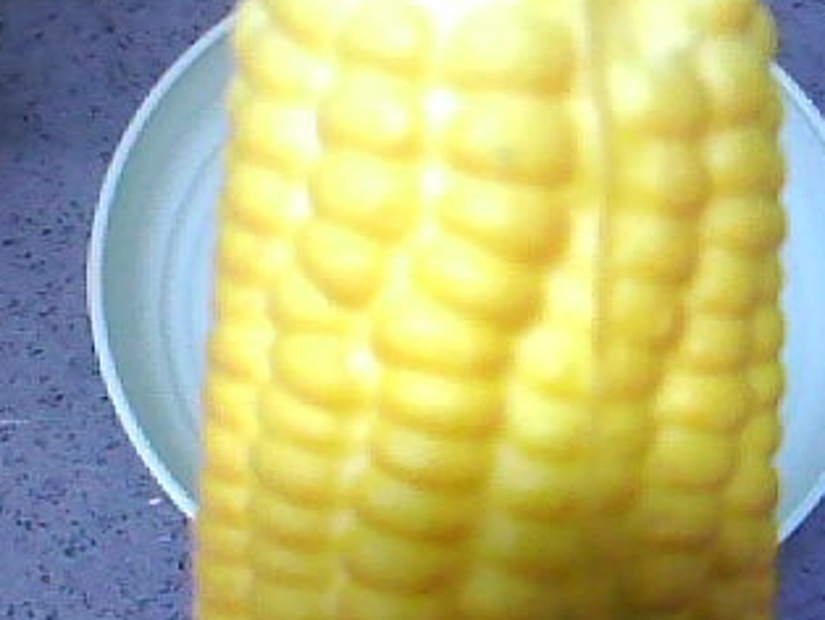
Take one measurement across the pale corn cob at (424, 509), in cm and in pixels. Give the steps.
Actual size ≈ 4.1 cm
Opposite edges: (203, 509), (773, 509)
Size in pixels = 773 − 203 = 570 px
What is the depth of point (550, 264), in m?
0.081
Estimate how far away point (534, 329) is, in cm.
8.1
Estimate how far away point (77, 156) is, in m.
0.352
